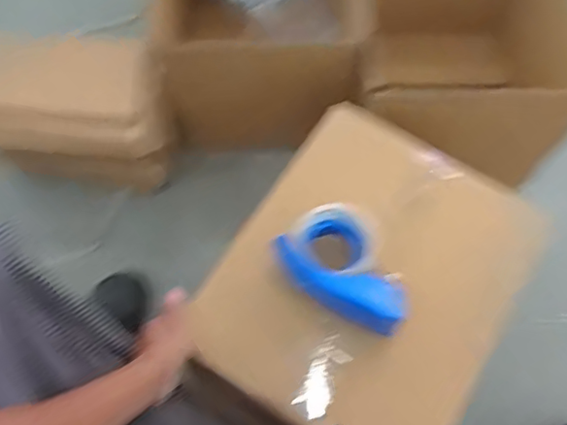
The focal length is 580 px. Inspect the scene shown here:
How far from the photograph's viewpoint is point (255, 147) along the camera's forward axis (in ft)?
3.458

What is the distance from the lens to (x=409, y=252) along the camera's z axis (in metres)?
0.717

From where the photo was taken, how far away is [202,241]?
102.8 centimetres

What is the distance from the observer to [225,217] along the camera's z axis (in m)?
1.034

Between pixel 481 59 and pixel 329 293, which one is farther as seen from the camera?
pixel 481 59

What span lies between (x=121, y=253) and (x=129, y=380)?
47.0 centimetres

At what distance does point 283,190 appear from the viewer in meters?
0.748

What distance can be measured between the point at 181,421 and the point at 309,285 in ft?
0.751

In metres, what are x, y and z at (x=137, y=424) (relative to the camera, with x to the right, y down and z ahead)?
(-0.168, 0.244, 0.660)

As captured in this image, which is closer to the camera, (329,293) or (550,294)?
(329,293)

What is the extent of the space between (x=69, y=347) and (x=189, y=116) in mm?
475

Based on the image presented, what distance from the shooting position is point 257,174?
1.043 m

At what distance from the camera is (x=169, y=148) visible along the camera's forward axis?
0.980 meters

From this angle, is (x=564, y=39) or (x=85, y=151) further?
(x=564, y=39)

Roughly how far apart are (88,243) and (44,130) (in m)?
0.212

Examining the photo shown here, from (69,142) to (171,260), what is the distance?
26.6 centimetres

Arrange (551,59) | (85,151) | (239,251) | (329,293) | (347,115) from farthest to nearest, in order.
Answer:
(551,59) → (85,151) → (347,115) → (239,251) → (329,293)

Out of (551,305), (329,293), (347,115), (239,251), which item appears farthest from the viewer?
(551,305)

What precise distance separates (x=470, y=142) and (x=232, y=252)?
391mm

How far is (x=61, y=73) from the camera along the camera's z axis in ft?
2.865

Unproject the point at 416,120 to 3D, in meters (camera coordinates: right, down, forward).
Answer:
(0.193, -0.133, 0.842)

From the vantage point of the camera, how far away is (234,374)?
65.3 cm

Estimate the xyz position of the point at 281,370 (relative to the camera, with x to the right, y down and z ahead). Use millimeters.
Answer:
(-3, 180, 661)
